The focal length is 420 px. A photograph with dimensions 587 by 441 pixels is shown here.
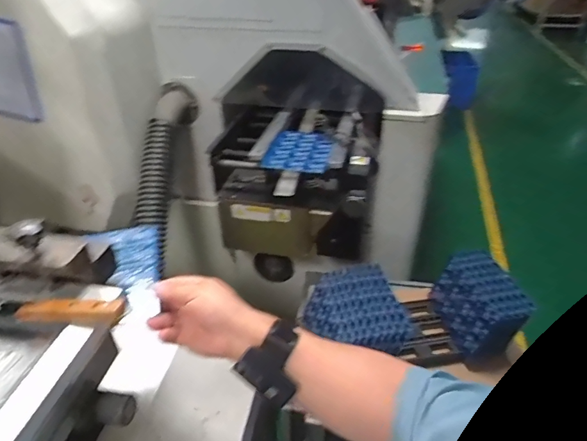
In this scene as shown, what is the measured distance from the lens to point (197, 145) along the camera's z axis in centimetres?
122.5

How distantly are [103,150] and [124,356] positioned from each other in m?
0.50

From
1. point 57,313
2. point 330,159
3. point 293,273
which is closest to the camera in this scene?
point 57,313

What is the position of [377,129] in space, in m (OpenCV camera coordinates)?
(0.209, -0.228, 1.052)

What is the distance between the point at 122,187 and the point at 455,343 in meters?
0.88

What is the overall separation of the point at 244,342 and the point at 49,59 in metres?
0.79

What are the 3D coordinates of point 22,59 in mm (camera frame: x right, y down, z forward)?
(-579, -345, 900)

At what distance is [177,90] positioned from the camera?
1106 millimetres

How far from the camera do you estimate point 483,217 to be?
2.15m

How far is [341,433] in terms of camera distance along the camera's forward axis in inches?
18.70

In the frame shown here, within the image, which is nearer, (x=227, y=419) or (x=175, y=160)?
(x=227, y=419)

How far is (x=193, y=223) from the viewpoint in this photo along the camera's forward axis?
4.455 feet

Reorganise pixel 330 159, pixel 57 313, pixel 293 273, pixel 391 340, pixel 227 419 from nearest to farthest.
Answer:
pixel 57 313 → pixel 227 419 → pixel 391 340 → pixel 330 159 → pixel 293 273

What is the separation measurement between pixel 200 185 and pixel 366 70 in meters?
0.61

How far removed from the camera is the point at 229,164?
3.423ft

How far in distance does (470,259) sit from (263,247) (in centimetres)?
52.2

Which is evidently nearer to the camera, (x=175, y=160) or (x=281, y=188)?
(x=281, y=188)

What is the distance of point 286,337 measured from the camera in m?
0.50

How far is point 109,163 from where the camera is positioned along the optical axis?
104.8 centimetres

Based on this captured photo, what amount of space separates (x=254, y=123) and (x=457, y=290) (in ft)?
2.31

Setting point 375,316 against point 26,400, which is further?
point 375,316

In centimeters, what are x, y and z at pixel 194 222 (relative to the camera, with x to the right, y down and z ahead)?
(-31.9, 0.7, 135.5)

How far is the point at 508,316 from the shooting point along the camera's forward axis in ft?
2.62
